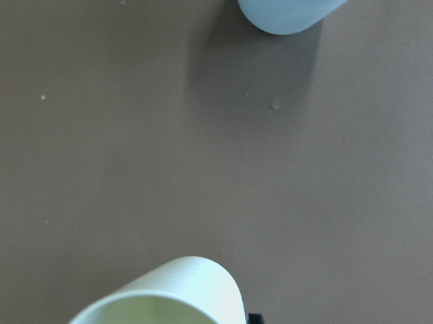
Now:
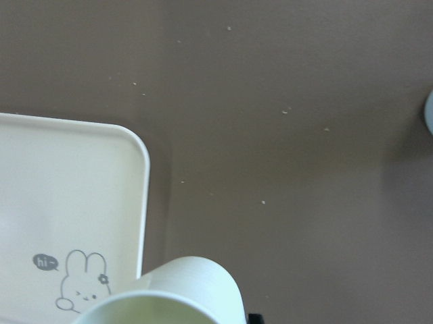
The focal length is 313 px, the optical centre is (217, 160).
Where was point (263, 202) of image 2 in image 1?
[43, 97]
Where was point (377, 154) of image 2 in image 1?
[182, 39]
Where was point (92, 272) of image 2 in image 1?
out of view
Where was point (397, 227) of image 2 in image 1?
[203, 132]
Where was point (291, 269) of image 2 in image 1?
[78, 185]
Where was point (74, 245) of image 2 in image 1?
out of view
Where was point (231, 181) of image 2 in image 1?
[4, 69]
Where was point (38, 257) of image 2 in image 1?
out of view
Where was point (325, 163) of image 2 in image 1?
[120, 48]
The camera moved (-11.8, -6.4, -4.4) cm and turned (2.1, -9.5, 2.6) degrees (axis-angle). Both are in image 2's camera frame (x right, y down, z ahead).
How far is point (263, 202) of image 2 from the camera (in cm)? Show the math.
Match in image 1: (43, 97)
Lens distortion: small
With the camera's turn undone = (43, 97) rotated by (-2.1, 9.5, -2.6) degrees = (104, 119)
Parallax in x = 104 - 263 = -159 px
Pixels from centre = 104 - 217 = -113 px
Depth = (focal length * move right - pixels from centre * move ahead) / parallax = (313 * (-11.8) - (-113) * (-4.4)) / (-159) = (-3693.4 - 497.2) / (-159) = -4190.6 / (-159) = 26.4 cm
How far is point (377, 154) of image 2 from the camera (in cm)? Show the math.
Match in image 1: (182, 39)
Lens distortion: small
With the camera's turn undone = (182, 39) rotated by (-2.1, 9.5, -2.6) degrees = (229, 53)
Parallax in x = 229 - 377 = -148 px
Pixels from centre = 229 - 217 = 12 px
Depth = (focal length * move right - pixels from centre * move ahead) / parallax = (313 * (-11.8) - 12 * (-4.4)) / (-148) = (-3693.4 - (-52.8)) / (-148) = -3640.6 / (-148) = 24.6 cm
